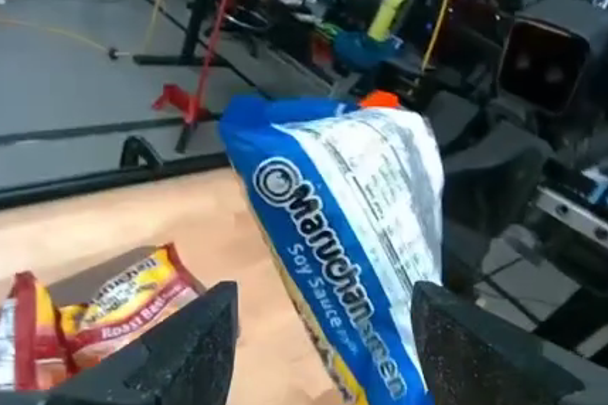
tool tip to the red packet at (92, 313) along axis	0.24 m.
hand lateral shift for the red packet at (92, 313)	Left: 0.17 m.
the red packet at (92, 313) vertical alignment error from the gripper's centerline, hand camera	Down: 0.15 m.
